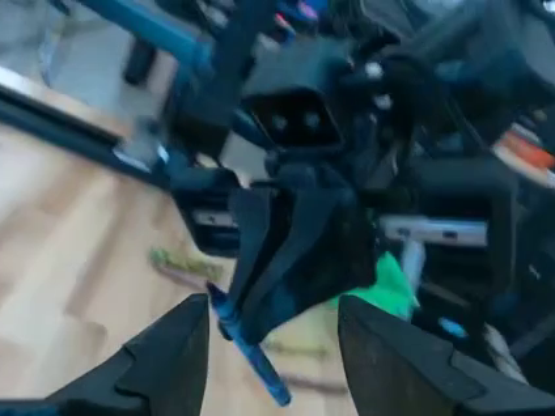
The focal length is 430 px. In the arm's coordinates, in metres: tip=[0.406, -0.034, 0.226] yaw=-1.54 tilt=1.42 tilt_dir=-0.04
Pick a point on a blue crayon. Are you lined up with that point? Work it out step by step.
Blue crayon: pixel (228, 315)
Spot straight below the gripper: below the image
Error right in the image ~ 0.008 m
Error up in the image ~ 0.056 m
Image right, in the arm's axes = (cos(yaw), sin(yaw)) = (cos(-1.54), sin(-1.54)) = (0.031, -1.000)
Image up, in the arm's axes = (-sin(yaw), cos(yaw)) = (1.000, 0.031)
Move = error right * image right + error up * image up = 0.008 * (0.031, -1.000) + 0.056 * (1.000, 0.031) = (0.056, -0.006) m
New position = tip + move = (0.406, -0.034) + (0.056, -0.006) = (0.462, -0.040) m
Length of the move = sqrt(0.056**2 + (-0.006)**2) = 0.056 m
Lined up (within 0.02 m)? 0.056 >= 0.02, so no
